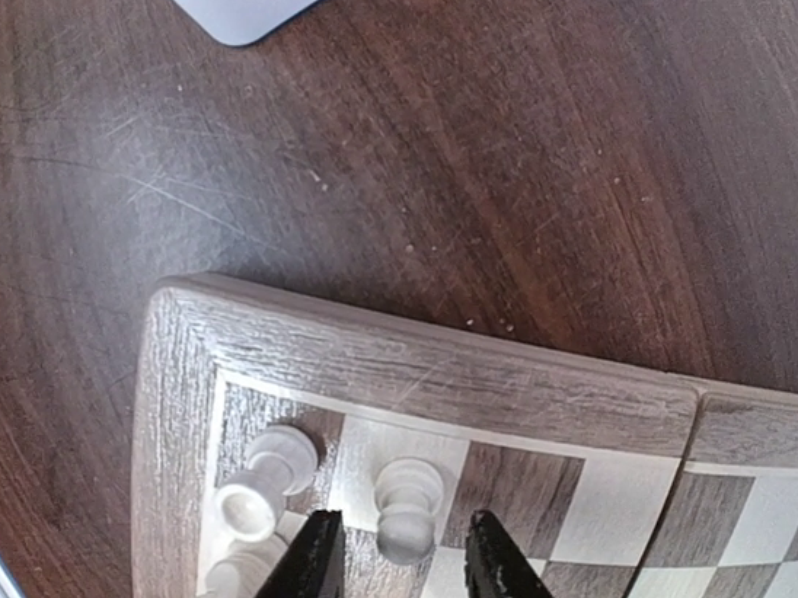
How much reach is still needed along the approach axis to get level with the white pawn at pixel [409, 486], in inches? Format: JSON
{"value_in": 0.5}
